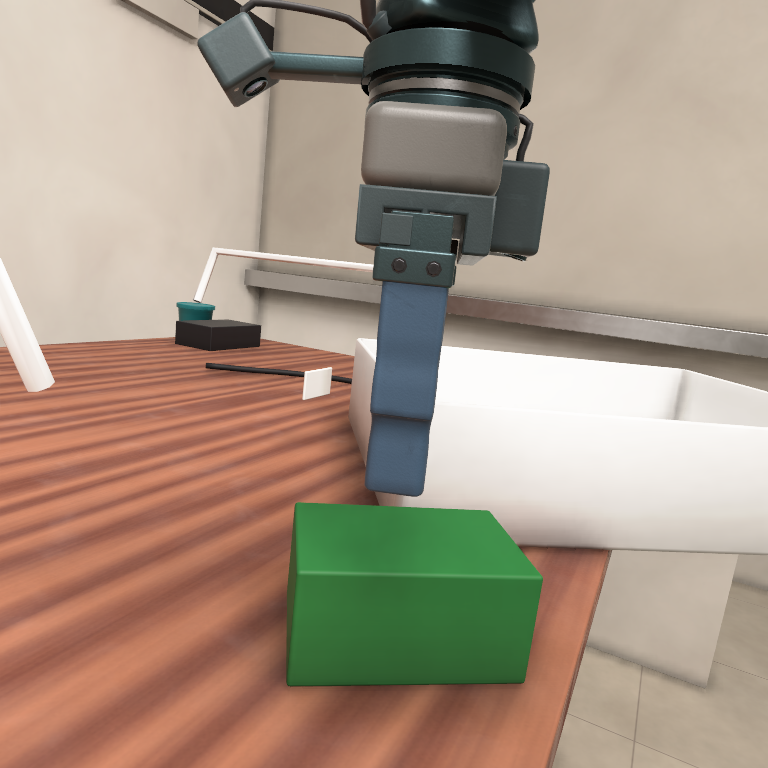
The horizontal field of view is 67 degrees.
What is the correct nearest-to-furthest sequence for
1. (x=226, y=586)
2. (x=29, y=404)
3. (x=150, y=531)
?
(x=226, y=586)
(x=150, y=531)
(x=29, y=404)

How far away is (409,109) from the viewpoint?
19.1 cm

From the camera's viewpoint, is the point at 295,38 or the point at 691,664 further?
the point at 295,38

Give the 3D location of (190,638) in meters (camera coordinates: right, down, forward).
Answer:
(-0.100, 0.132, 0.300)

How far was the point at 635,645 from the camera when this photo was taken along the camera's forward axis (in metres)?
1.54

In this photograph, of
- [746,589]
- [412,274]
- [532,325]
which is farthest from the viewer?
[746,589]

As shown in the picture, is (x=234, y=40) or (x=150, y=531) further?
(x=150, y=531)

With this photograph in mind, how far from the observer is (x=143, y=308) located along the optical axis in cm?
154.6

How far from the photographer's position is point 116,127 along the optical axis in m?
1.38

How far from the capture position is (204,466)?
0.54m

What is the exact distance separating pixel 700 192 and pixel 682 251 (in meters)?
0.14

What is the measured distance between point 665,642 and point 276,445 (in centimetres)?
135.4

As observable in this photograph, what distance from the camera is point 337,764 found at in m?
0.23

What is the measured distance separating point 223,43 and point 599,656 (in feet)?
5.60

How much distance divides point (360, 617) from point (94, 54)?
1477mm

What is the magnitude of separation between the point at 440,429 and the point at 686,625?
1.41 m

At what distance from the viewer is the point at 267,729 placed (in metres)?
0.25

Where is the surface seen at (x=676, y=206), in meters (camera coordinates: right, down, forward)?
(0.685, -0.415, 1.358)

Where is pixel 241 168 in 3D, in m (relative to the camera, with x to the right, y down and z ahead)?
(-0.436, -0.659, 1.775)

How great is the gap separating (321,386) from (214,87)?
136.9 centimetres

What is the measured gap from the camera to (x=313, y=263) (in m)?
0.73

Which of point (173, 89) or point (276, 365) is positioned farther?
point (173, 89)

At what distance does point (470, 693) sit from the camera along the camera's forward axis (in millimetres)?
283
